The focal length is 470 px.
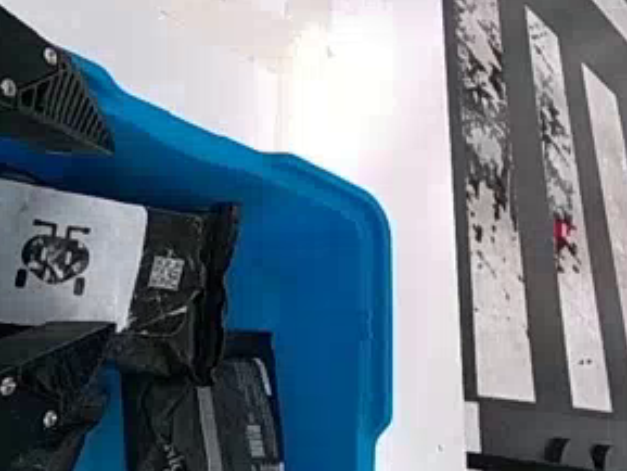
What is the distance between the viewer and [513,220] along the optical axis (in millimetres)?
2244

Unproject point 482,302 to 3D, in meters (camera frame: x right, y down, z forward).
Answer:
(0.659, 0.266, 1.922)

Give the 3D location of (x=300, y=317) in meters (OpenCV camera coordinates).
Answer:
(-0.008, 0.047, 0.267)

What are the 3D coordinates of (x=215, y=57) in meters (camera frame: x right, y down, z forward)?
(-0.066, -0.120, 0.311)

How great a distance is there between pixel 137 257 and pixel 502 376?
1.946 metres

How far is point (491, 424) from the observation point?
177.6 cm

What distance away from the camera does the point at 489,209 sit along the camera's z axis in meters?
2.129

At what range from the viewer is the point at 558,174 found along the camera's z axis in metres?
2.724

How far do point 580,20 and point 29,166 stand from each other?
4.359 m

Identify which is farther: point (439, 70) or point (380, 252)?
point (439, 70)

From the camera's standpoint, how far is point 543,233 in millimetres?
2426

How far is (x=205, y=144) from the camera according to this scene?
0.695 ft

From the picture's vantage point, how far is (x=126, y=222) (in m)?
0.199

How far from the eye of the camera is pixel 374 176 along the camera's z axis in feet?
1.285

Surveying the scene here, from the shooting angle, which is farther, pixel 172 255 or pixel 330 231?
pixel 330 231

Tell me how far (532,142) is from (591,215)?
0.672m

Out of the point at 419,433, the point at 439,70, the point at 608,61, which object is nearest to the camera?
the point at 419,433

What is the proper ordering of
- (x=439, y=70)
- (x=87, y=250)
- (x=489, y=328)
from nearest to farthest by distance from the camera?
(x=87, y=250) < (x=439, y=70) < (x=489, y=328)

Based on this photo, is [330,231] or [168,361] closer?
[168,361]

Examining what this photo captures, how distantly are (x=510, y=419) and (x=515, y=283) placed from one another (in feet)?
1.885

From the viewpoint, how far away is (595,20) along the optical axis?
3931 mm

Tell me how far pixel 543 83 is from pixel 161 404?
319.3 centimetres

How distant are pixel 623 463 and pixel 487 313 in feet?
4.041
